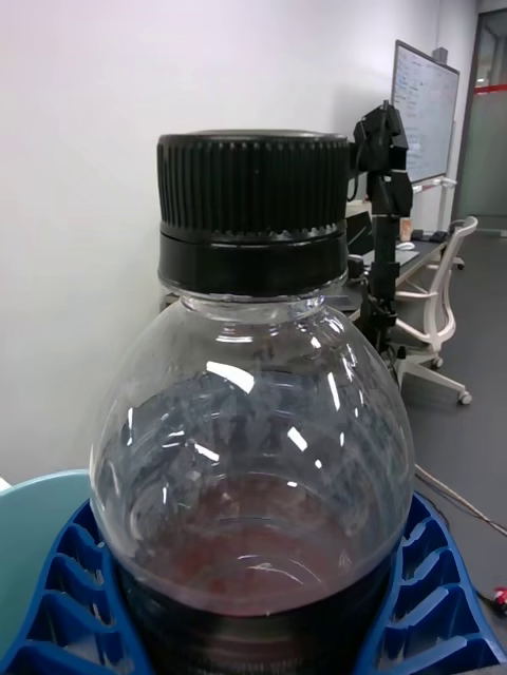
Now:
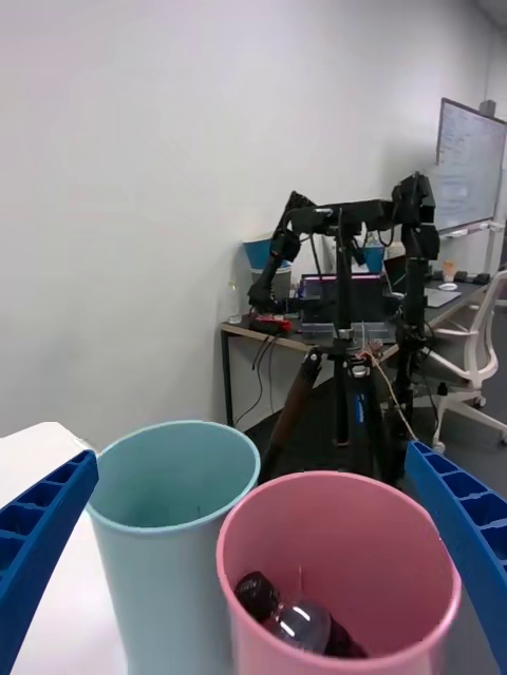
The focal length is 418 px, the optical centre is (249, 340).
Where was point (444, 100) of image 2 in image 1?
[398, 43]
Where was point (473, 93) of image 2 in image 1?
[425, 40]
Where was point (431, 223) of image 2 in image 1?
[403, 169]
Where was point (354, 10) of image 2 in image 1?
out of view
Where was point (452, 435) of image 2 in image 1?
[411, 398]
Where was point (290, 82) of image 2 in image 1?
[231, 15]
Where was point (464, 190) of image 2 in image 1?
[418, 144]
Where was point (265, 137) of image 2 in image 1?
[205, 80]
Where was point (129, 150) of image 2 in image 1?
[37, 91]
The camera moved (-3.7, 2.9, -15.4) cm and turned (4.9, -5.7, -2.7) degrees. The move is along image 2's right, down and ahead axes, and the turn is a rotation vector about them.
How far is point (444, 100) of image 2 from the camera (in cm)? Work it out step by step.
Match in image 1: (398, 43)
Lens distortion: too large to triangulate
Estimated depth: about 280.4 cm
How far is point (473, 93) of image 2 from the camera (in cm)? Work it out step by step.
Match in image 1: (425, 40)
Lens distortion: too large to triangulate
Estimated depth: about 380.0 cm
